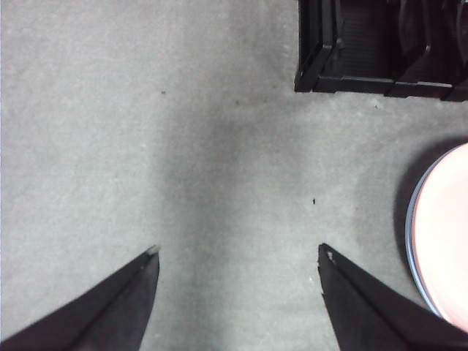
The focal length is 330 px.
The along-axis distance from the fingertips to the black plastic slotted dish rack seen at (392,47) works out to 27.3 cm.
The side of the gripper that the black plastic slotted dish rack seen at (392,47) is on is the right.
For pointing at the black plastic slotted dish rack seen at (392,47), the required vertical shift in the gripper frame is up.
